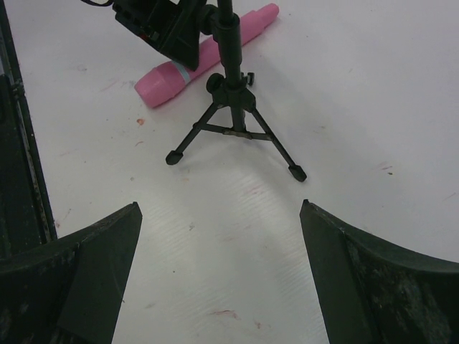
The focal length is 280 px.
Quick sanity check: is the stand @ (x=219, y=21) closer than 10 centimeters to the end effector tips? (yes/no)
no

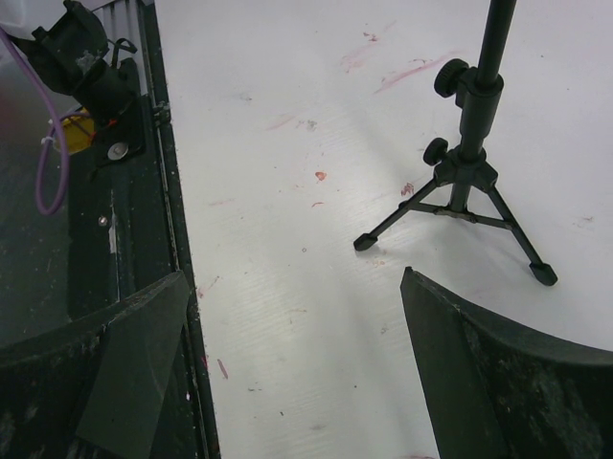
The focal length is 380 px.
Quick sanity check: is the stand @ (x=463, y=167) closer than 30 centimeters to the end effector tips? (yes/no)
yes

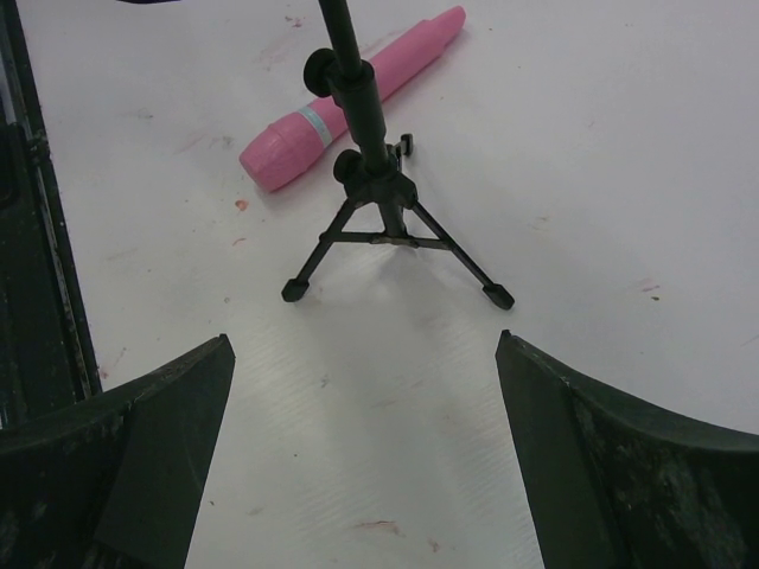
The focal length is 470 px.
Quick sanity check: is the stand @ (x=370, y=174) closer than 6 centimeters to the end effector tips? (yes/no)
no

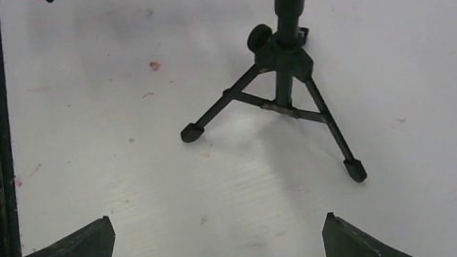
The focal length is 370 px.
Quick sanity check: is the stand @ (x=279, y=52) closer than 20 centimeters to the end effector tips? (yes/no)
yes

